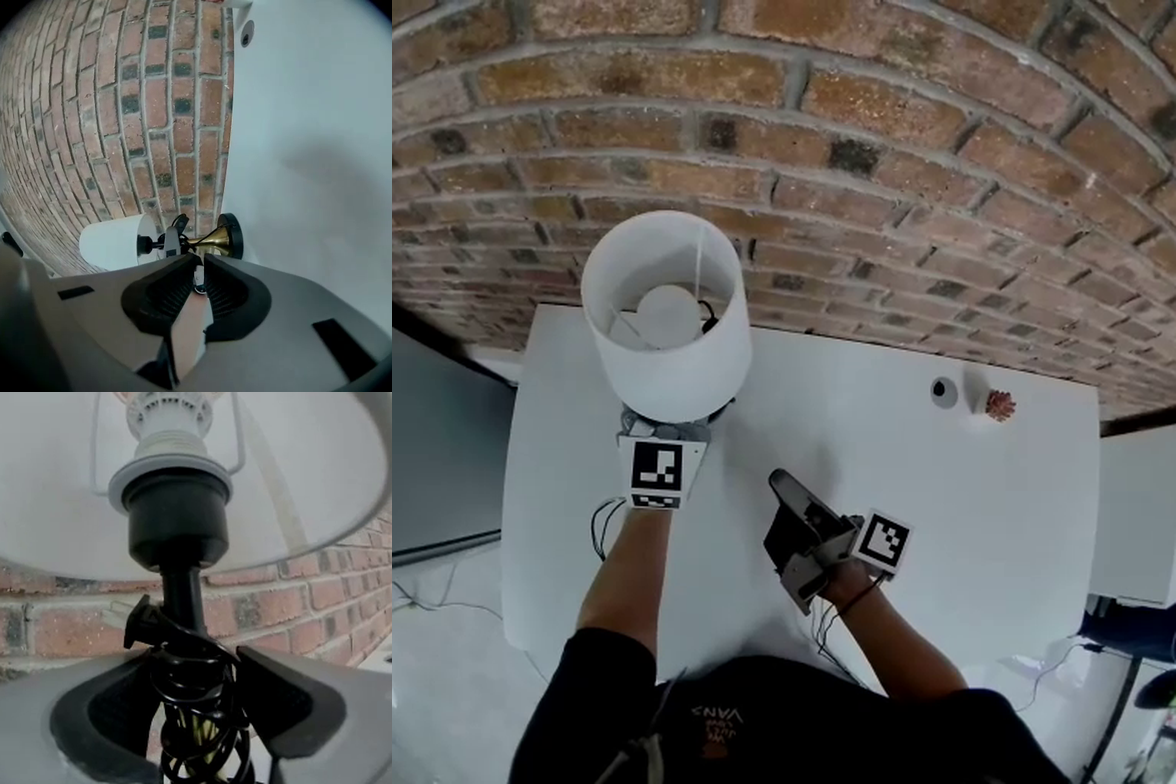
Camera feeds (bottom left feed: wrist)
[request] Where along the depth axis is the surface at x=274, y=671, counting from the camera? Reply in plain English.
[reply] It's roughly 7.9 centimeters from the lens.
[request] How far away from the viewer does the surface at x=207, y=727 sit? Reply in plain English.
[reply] About 9.0 centimeters from the camera.
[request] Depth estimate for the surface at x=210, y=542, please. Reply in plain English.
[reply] 8.0 centimeters or so.
